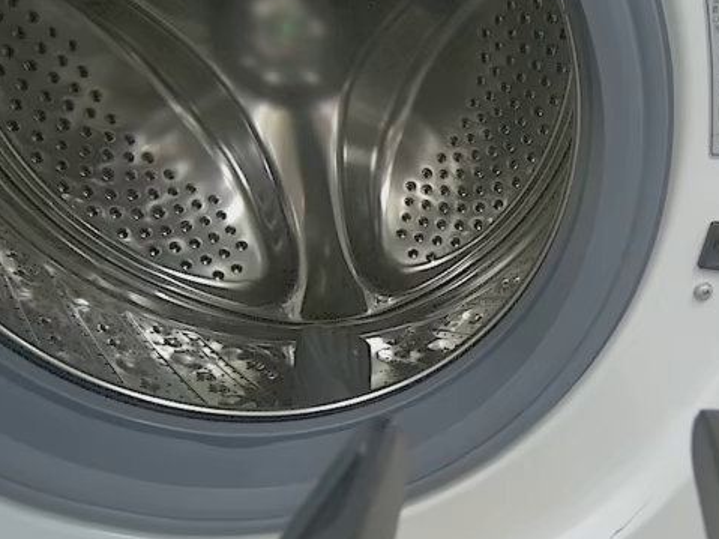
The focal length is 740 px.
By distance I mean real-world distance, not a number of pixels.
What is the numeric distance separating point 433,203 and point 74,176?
0.265 m

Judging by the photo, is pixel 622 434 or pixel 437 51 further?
pixel 437 51

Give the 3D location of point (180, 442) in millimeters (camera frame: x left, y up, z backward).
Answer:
(79, -80, -368)

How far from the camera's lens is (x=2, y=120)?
605 mm

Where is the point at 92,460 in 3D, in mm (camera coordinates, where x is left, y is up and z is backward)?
(106, -79, -336)

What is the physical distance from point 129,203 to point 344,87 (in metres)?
0.186

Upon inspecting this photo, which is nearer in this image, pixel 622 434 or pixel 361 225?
pixel 622 434

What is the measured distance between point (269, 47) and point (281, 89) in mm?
32

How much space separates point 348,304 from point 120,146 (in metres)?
0.210

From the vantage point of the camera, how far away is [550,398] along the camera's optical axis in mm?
311

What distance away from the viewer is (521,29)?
53.7 cm

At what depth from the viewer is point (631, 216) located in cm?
27.2

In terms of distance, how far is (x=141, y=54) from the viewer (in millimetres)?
593

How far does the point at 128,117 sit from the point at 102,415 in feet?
0.997

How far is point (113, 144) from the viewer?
614mm

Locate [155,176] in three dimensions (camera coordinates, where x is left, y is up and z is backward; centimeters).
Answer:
(14.9, 7.0, -63.0)

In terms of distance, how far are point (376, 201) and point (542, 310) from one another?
0.339m

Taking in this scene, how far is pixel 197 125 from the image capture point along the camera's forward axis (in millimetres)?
621

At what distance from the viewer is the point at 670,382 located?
12.20 inches

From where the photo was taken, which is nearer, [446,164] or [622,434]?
[622,434]

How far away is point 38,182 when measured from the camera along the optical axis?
2.027 ft
